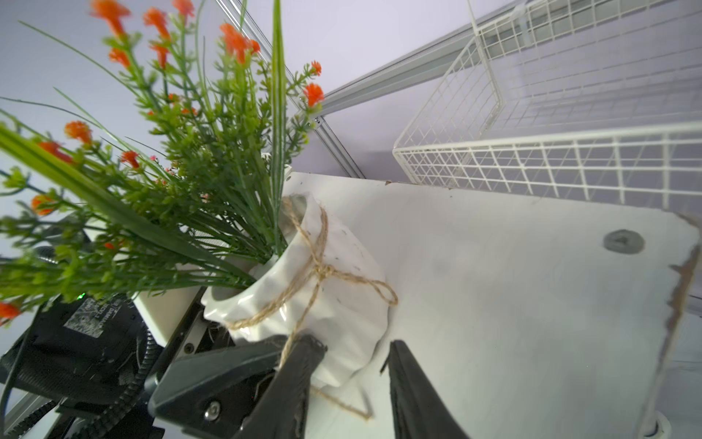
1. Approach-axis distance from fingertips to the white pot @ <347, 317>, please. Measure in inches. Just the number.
1.2
